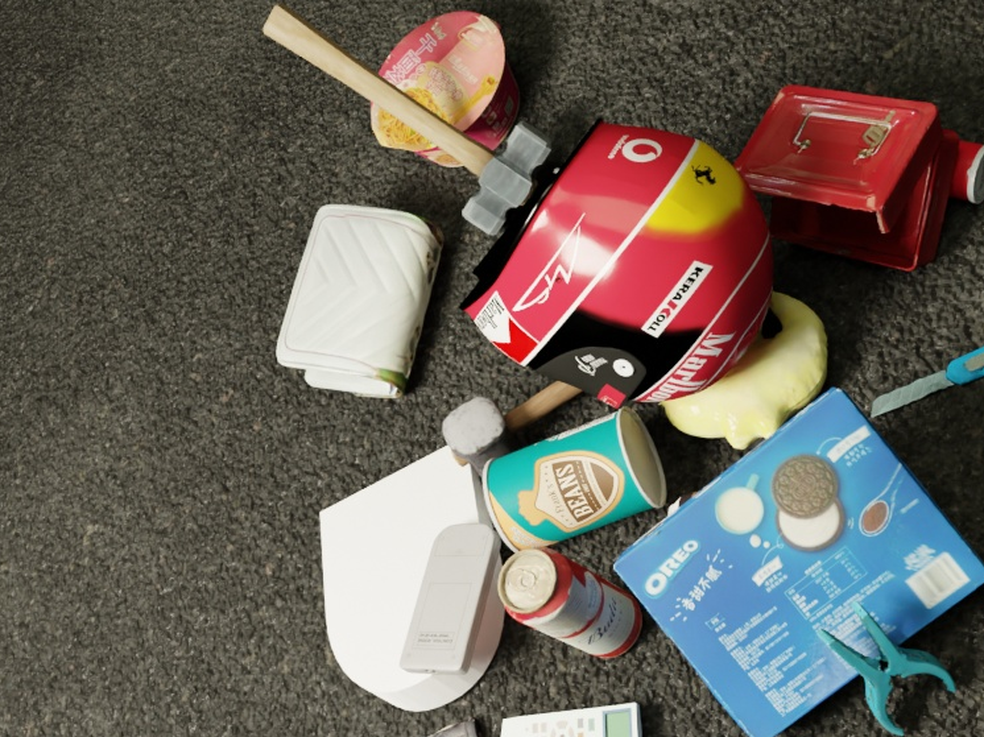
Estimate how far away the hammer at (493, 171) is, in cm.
128.9
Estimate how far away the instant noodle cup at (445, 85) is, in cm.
139.4
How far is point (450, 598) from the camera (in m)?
1.143
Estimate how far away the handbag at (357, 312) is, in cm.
134.4
